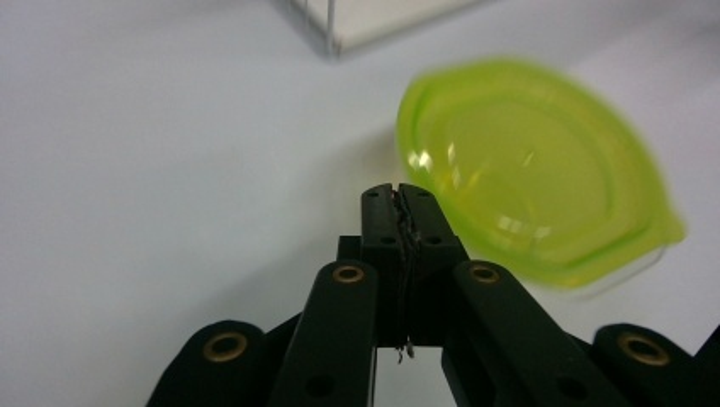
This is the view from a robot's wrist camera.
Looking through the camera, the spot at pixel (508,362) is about 2.0 in away.
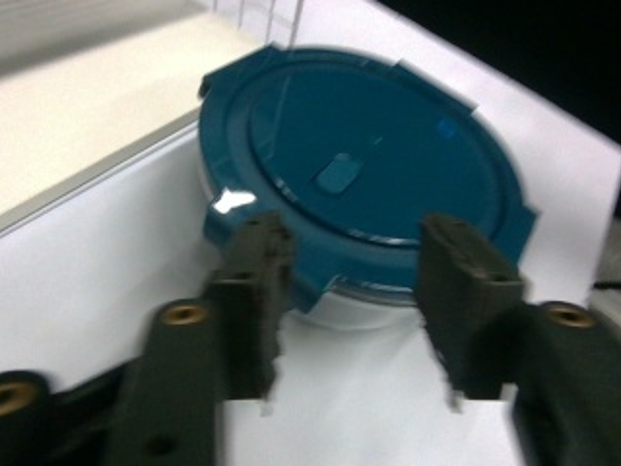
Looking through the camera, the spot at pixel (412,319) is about 8.5 in away.
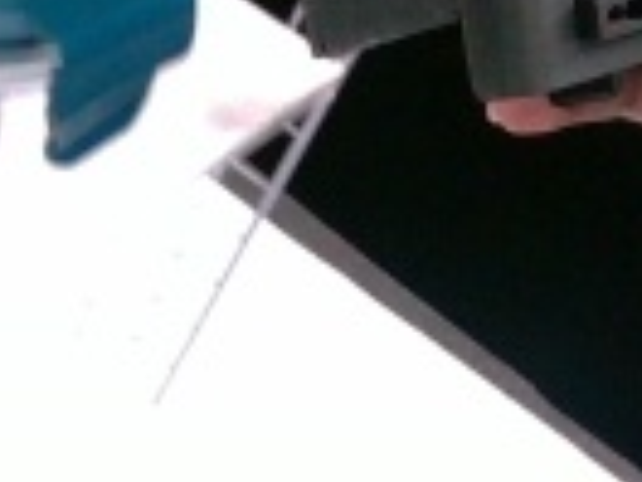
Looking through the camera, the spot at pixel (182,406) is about 19.3 in away.
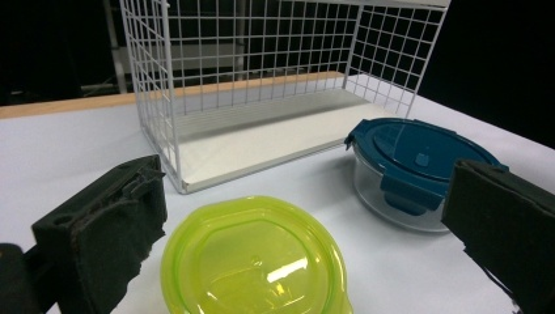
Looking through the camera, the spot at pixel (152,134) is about 14.4 in away.
